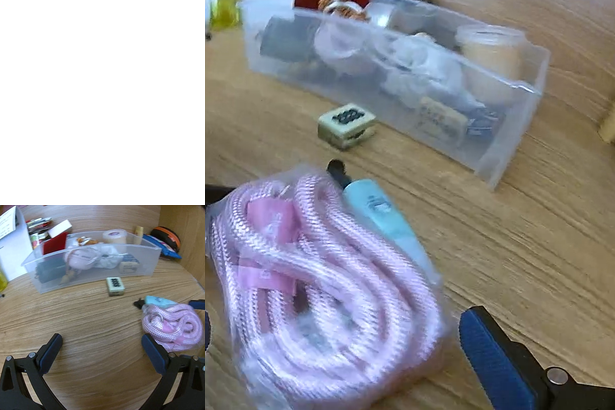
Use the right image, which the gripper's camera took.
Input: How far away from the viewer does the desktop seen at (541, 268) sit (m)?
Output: 0.179m.
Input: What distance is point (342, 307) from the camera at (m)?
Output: 0.106m.
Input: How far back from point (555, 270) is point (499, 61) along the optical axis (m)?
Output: 0.057m.
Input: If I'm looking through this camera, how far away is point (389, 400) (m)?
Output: 0.109m.
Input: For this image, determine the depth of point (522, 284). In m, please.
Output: 0.167m.
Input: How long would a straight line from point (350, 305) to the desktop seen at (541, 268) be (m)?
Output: 0.126m.
